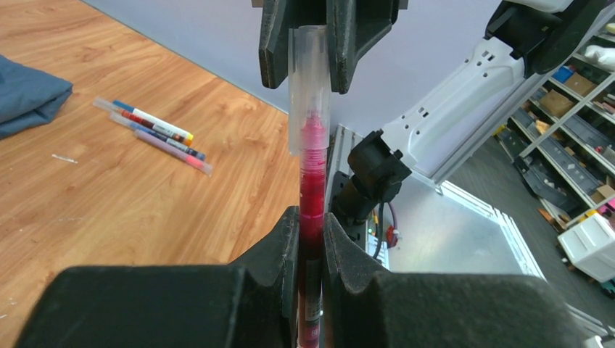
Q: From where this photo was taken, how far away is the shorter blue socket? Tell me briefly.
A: The camera can't see the shorter blue socket from here.
